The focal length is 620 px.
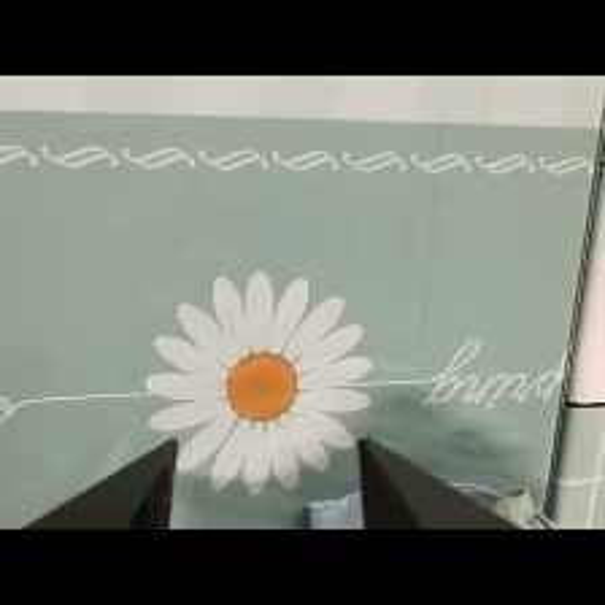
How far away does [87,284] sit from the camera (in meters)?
0.300

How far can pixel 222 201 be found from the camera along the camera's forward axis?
30.3 cm

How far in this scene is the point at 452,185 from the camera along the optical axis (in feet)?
1.068

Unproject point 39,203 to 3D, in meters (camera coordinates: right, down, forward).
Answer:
(-0.104, -0.062, 0.287)

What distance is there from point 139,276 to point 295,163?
0.313ft

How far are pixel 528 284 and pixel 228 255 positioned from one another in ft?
0.562

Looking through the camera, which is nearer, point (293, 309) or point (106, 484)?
point (106, 484)

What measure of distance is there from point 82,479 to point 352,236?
0.189 metres

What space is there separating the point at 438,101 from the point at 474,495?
228 mm

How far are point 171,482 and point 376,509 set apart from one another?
6.0cm

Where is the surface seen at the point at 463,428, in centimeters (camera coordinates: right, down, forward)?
(11.7, 5.3, 36.3)

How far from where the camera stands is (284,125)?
0.300 m

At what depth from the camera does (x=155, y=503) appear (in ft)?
0.550

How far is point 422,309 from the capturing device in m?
0.339

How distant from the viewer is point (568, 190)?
1.114 feet

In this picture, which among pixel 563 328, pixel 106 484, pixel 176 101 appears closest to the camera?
pixel 106 484

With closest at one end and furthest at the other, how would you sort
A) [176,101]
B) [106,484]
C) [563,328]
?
[106,484], [176,101], [563,328]

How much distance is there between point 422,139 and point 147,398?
0.636 feet

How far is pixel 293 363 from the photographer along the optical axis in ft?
1.088

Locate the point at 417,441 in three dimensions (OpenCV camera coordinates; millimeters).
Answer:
(89, 60, 359)

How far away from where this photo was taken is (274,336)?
32.6 cm

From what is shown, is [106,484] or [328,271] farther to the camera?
[328,271]

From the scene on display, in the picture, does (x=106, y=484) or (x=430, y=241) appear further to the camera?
(x=430, y=241)
